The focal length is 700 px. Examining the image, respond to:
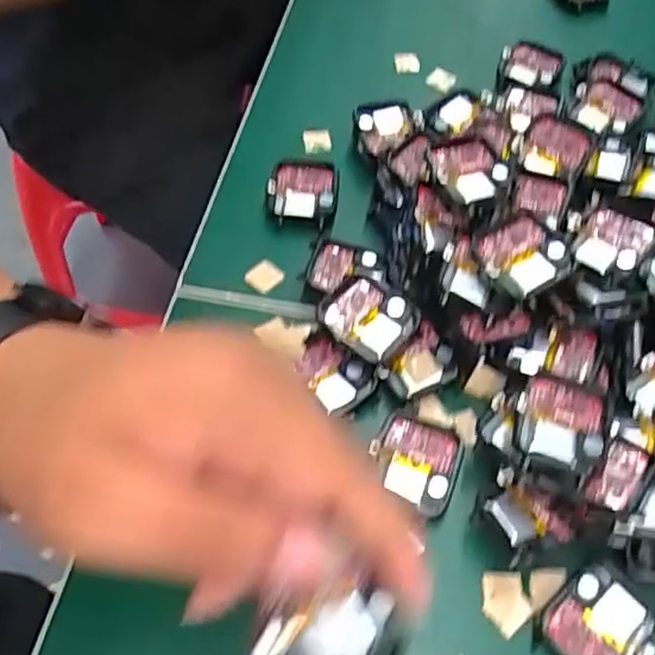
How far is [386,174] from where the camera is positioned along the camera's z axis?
0.375m

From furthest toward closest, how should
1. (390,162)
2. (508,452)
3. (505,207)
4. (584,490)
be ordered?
(390,162) > (505,207) > (508,452) > (584,490)

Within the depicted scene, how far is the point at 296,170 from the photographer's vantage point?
396 millimetres

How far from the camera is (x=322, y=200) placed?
389 millimetres

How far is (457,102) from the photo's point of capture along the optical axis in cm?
41.6

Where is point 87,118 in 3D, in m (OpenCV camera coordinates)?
(-0.219, -0.193, 0.660)

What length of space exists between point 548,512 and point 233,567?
0.481 feet

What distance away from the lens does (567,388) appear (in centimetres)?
29.1

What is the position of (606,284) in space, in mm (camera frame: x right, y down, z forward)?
(126, -20, 309)

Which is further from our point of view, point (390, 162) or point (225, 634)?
point (390, 162)

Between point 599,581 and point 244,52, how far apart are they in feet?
1.894

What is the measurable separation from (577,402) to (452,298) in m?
0.071

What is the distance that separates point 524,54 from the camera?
0.458m

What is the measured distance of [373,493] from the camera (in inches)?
7.63

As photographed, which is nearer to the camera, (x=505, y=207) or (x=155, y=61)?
(x=505, y=207)

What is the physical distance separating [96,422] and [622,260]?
0.776 feet

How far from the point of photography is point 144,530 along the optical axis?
184 millimetres

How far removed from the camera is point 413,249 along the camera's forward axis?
33.7 cm

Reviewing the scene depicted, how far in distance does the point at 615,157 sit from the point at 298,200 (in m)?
0.176

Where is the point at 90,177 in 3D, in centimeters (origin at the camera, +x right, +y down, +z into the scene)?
(-23.7, -15.2, 72.4)

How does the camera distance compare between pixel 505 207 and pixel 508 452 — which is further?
pixel 505 207

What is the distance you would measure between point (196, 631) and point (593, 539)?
0.163 m

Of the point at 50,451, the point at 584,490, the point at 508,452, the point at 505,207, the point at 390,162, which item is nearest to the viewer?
the point at 50,451
